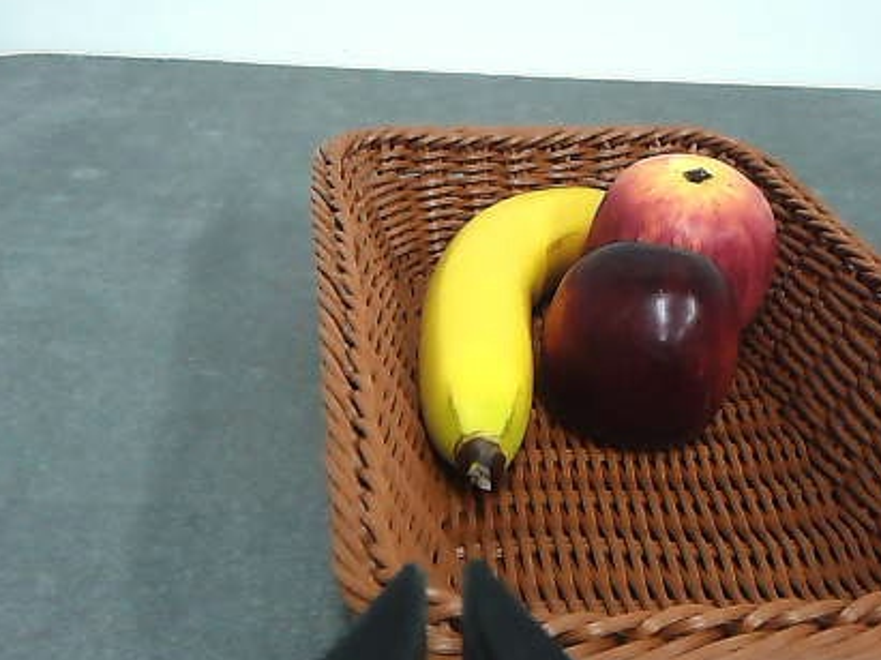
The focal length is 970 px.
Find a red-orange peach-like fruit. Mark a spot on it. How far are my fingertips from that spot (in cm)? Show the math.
Where the fingertips would meet: at (453, 592), depth ≈ 12.3 cm
Red-orange peach-like fruit: at (687, 213), depth ≈ 33.8 cm
Forward = object depth - fingertip depth = 33.8 - 12.3 = 21.5 cm
Right of the fingertips ≈ 8.3 cm
Down from the fingertips ≈ -8.0 cm
Distance = sqrt(forward^2 + right^2 + down^2) = sqrt(21.5^2 + 8.3^2 + (-8.0)^2) = 24.4 cm
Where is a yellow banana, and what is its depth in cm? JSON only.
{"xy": [489, 326], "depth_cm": 31.4}
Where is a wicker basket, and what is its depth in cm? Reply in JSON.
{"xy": [815, 487], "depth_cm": 31.2}
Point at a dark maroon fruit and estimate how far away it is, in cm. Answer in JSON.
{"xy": [637, 341], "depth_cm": 29.5}
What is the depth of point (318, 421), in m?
0.342
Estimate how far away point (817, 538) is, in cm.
29.1
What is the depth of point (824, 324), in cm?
33.9
